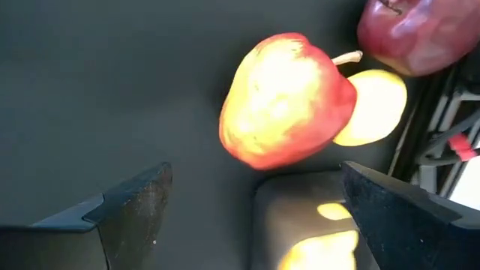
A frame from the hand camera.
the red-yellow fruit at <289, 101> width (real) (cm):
7.3
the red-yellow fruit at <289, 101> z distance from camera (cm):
13.9
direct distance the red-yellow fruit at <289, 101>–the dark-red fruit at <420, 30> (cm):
11.4
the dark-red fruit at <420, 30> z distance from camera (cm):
16.6
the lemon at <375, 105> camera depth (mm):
187
